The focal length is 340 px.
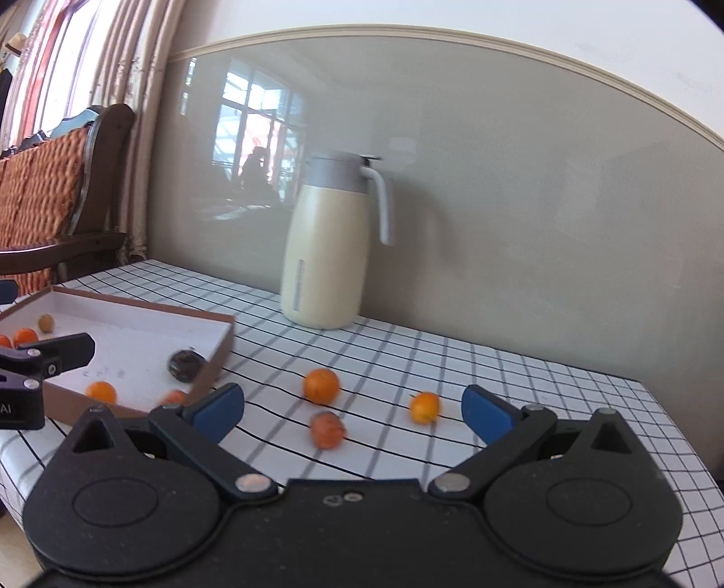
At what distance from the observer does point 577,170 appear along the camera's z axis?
1.529 ft

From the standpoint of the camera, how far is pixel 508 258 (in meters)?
0.547

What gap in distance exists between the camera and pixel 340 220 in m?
0.482

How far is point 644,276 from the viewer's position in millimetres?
467

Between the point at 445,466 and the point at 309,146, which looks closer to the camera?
the point at 445,466

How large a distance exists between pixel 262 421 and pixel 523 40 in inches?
29.70

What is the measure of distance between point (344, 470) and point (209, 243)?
629 mm

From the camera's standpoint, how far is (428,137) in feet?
1.746

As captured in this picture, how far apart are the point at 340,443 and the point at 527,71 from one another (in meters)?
0.657

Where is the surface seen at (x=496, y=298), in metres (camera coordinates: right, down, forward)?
(0.253, -0.017, 0.569)

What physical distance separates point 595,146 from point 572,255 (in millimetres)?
212

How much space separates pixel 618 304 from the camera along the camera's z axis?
49.7 cm

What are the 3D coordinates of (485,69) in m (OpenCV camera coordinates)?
(0.234, -0.430, 0.463)

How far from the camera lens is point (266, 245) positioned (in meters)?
0.676

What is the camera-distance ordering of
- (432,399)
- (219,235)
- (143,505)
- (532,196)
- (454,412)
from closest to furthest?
1. (143,505)
2. (432,399)
3. (454,412)
4. (532,196)
5. (219,235)

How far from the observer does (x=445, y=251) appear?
0.577m

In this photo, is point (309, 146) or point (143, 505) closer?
point (143, 505)

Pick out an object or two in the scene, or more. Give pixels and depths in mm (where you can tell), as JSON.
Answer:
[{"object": "grey lid", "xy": [335, 173], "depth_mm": 465}, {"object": "dark round fruit", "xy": [184, 363], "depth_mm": 325}, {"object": "pale small fruit", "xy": [45, 322]}, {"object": "reddish fruit", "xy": [328, 430], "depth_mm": 275}]
